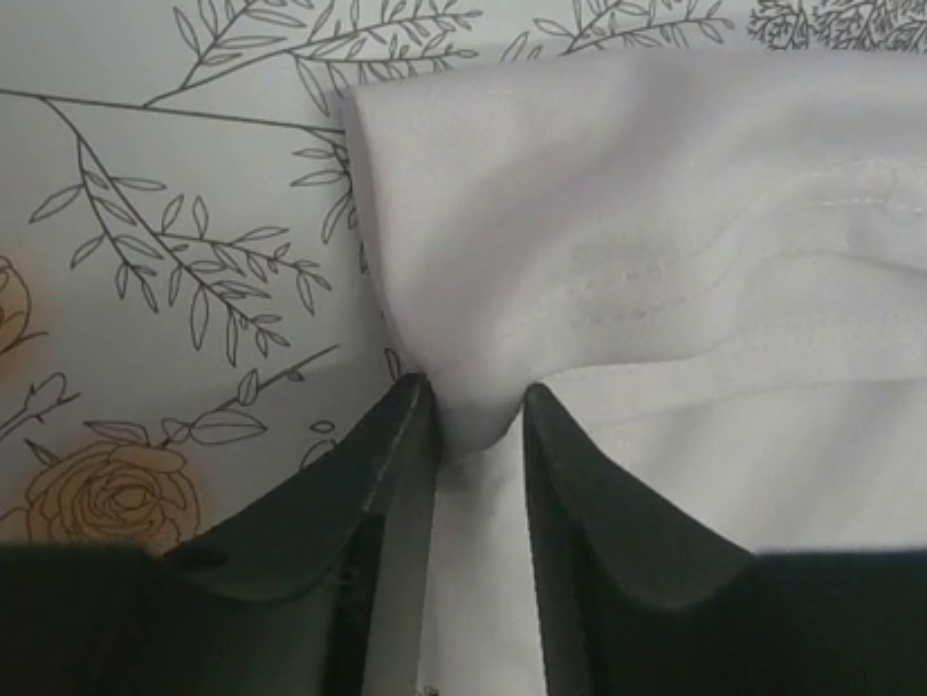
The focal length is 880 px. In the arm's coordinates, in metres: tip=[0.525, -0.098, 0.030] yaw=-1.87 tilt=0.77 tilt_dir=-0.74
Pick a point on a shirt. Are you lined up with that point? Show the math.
Shirt: at (791, 196)
Going straight down, the gripper lands at: (465, 391)
Gap right in the picture ≈ 0.066 m
Gap up in the picture ≈ 0.032 m
Picture right, in the arm's axes = (cos(yaw), sin(yaw)) = (cos(-1.87), sin(-1.87)) = (-0.295, -0.956)
Picture up, in the arm's axes = (-sin(yaw), cos(yaw)) = (0.956, -0.295)
Move = gap right × picture right + gap up × picture up = 0.066 × (-0.295, -0.956) + 0.032 × (0.956, -0.295) = (0.011, -0.073) m
Target = tip + move = (0.525, -0.098) + (0.011, -0.073) = (0.536, -0.171) m
Length of the move = √(0.011² + (-0.073)²) = 0.074 m
Lined up (within 0.02 m)? 0.074 ≥ 0.02, so no
